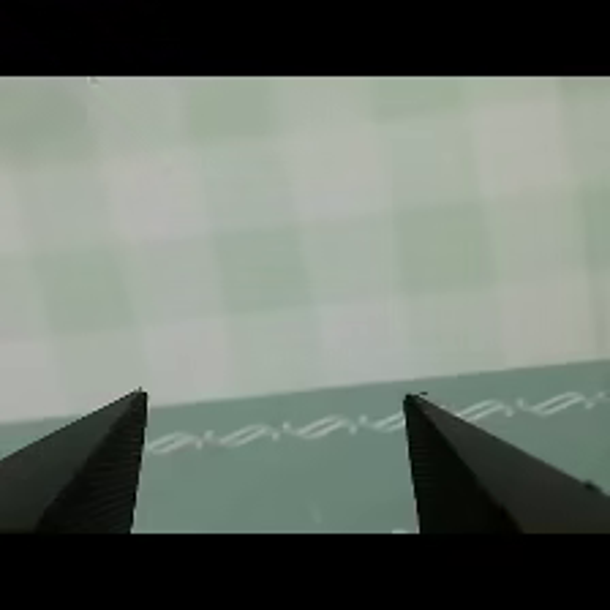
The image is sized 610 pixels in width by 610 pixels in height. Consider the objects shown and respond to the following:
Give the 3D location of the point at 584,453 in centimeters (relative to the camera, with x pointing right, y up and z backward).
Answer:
(13.5, -6.2, -29.6)

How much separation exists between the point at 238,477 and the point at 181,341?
6.9 centimetres

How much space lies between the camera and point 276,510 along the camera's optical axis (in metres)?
0.31

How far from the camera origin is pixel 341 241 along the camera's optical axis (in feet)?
0.93

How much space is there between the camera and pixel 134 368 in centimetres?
29.7

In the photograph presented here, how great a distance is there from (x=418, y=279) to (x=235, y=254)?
80mm

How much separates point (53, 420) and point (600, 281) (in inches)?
9.94

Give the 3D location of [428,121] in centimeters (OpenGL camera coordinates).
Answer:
(6.1, 8.2, -27.7)

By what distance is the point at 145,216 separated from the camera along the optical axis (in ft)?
0.94

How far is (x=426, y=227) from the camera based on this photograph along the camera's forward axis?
28.3cm

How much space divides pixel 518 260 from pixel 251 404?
13.4 centimetres

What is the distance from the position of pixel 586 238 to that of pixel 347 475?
148 mm

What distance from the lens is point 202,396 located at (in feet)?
0.98

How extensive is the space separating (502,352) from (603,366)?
1.76 inches

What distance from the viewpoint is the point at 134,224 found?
0.941 feet

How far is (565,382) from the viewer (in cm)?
29.1

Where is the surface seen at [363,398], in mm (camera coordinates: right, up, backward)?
(36, -38, -295)

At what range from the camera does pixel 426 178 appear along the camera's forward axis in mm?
280
